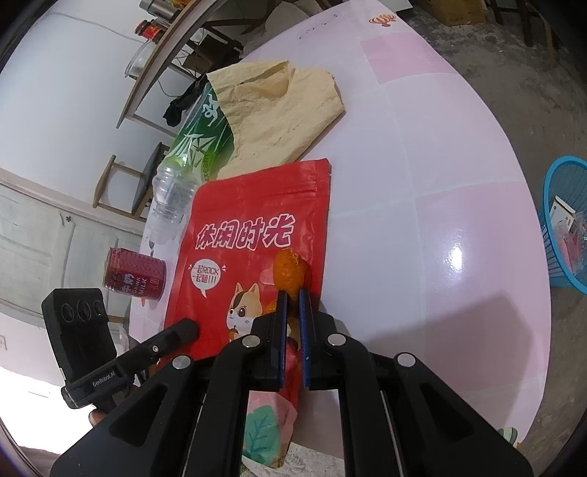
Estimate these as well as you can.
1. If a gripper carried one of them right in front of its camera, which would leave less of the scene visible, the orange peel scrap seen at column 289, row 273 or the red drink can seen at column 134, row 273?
The red drink can
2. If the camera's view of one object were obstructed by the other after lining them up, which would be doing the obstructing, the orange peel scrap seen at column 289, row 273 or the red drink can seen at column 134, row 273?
The orange peel scrap
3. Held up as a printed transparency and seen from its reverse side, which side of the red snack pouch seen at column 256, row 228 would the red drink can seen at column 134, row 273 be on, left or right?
Right
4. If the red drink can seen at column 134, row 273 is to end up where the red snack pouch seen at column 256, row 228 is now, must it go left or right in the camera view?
Right
